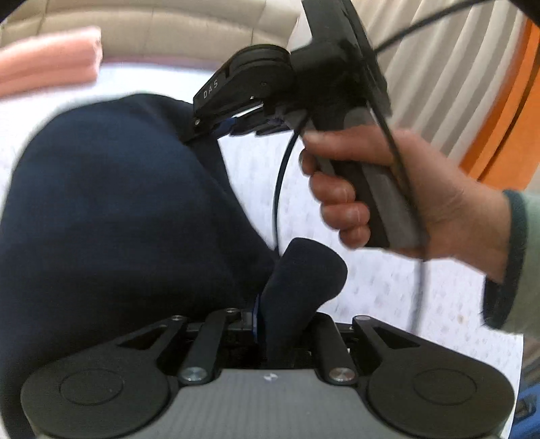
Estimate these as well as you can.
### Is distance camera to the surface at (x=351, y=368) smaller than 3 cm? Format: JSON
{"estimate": false}

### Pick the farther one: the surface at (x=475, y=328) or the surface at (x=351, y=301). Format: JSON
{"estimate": "surface at (x=475, y=328)"}

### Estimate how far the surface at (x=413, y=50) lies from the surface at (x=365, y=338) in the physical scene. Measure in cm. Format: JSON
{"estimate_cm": 189.8}

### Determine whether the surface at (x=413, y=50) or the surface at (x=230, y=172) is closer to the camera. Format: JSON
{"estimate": "surface at (x=230, y=172)"}

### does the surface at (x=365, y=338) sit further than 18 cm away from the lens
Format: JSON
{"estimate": false}

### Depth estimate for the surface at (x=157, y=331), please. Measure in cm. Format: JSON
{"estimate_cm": 8.3}

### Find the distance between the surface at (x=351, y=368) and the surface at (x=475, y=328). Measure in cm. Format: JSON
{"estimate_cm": 52.3}

